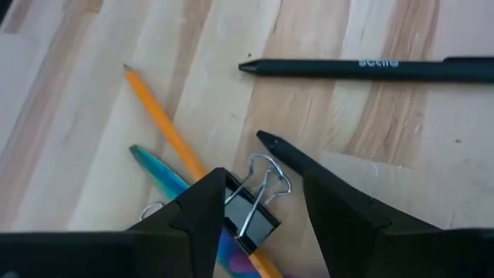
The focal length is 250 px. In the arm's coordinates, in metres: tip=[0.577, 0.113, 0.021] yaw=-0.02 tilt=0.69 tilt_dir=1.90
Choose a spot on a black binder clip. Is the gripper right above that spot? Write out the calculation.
Black binder clip: pixel (251, 218)
Where the gripper would land: (277, 187)
Gap right in the image ≈ -0.013 m
Gap up in the image ≈ -0.015 m
Image right, in the arm's axes = (cos(yaw), sin(yaw)) = (cos(-0.02), sin(-0.02)) = (1.000, -0.020)
Image up, in the arm's axes = (-sin(yaw), cos(yaw)) = (0.020, 1.000)
Move = gap right * image right + gap up * image up = -0.013 * (1.000, -0.020) + (-0.015) * (0.020, 1.000) = (-0.013, -0.015) m
Goal = tip + move = (0.577, 0.113) + (-0.013, -0.015) = (0.564, 0.098) m
Distance to move = sqrt((-0.013)^2 + (-0.015)^2) = 0.01985 m
Lined up (within 0.02 m)? 0.01985 < 0.02, so yes
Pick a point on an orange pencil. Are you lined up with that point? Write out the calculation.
Orange pencil: pixel (164, 130)
Where the gripper would land: (277, 187)
Gap right in the image ≈ -0.066 m
Gap up in the image ≈ 0.034 m
Image right, in the arm's axes = (cos(yaw), sin(yaw)) = (cos(-0.02), sin(-0.02)) = (1.000, -0.020)
Image up, in the arm's axes = (-sin(yaw), cos(yaw)) = (0.020, 1.000)
Move = gap right * image right + gap up * image up = -0.066 * (1.000, -0.020) + 0.034 * (0.020, 1.000) = (-0.065, 0.035) m
Goal = tip + move = (0.577, 0.113) + (-0.065, 0.035) = (0.512, 0.148) m
Distance to move = sqrt((-0.065)^2 + 0.035^2) = 0.074 m
Lined up (within 0.02 m)? 0.074 >= 0.02, so no
